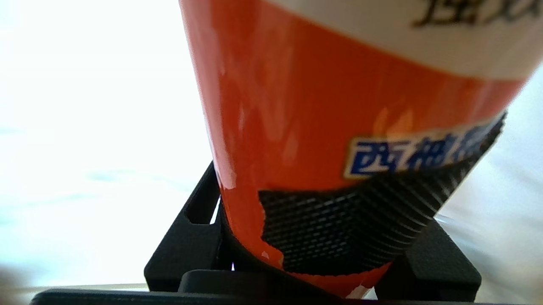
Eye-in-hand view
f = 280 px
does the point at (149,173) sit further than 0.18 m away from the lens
Yep.
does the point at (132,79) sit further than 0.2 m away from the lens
Yep.
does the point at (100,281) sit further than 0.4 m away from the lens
Yep.
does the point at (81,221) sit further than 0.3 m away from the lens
Yep.
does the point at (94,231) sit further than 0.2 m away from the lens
Yep.
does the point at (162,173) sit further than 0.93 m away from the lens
Nope.
